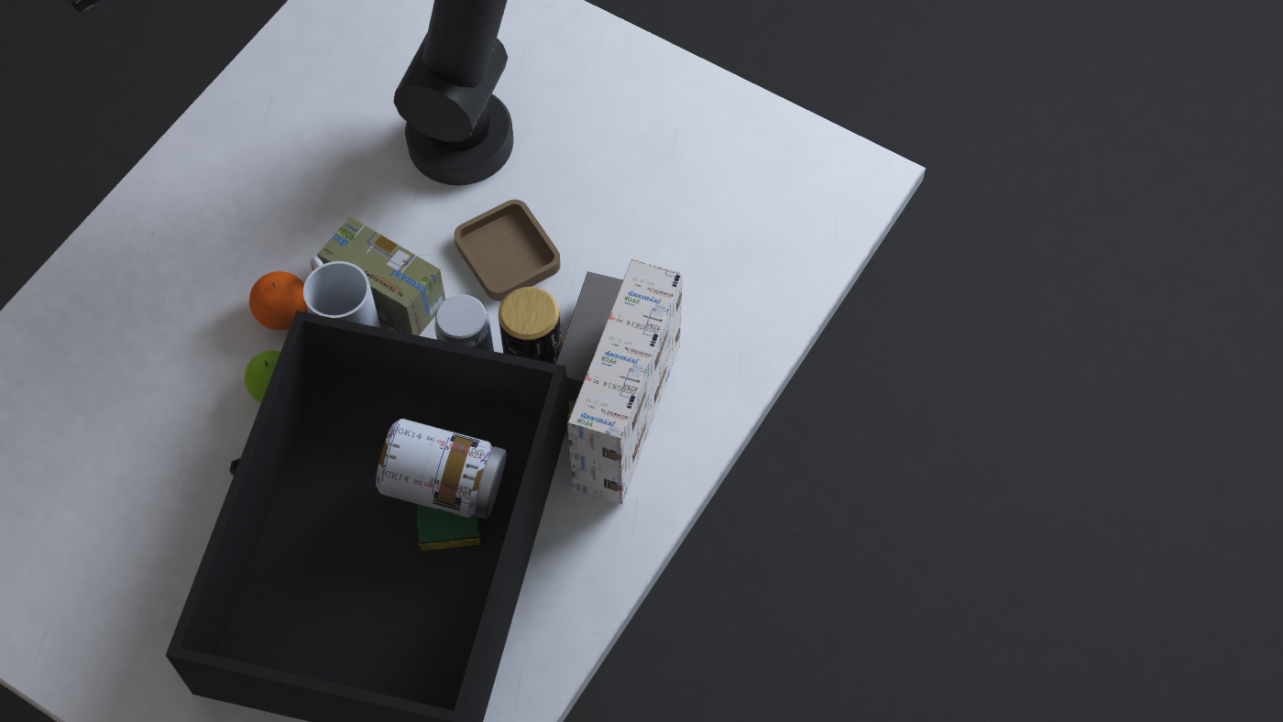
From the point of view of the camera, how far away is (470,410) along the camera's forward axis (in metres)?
1.996

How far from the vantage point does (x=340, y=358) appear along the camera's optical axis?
197.7cm

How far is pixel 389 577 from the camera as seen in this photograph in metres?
1.900

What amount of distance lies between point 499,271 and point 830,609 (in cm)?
102.6

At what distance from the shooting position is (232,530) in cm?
182.6

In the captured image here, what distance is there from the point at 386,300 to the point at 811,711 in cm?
112.6

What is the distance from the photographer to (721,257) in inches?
82.57

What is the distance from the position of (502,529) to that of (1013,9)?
1942mm

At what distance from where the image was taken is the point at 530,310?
1921mm

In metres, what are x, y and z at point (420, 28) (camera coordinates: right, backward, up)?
(-0.281, -2.262, 0.422)

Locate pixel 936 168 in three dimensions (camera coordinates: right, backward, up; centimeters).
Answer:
(53.9, -325.9, 35.3)

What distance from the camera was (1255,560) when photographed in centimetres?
288.7

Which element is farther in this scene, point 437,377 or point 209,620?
point 437,377

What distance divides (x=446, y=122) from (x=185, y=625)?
0.650 m

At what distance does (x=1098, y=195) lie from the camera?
3229 millimetres

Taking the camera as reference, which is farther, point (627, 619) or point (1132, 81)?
point (1132, 81)

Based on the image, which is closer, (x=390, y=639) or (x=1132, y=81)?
(x=390, y=639)
